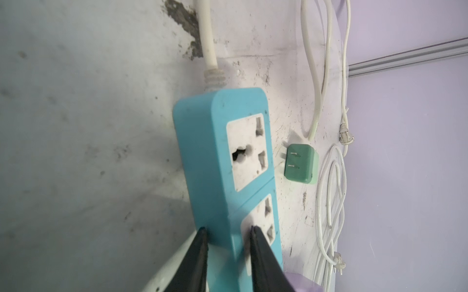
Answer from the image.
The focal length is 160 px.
**Relative to the gripper, is the green plug on the left? Answer yes or no.**
no

**fingertips to the green plug, forward component along the gripper's pointing direction only in inches?**
3.6 inches

**Which way and how far, on each of its three axes, should the hand travel to reach the blue power strip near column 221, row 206 in inches?**
left: 0.1 inches, up: 1.0 inches and back: 0.1 inches

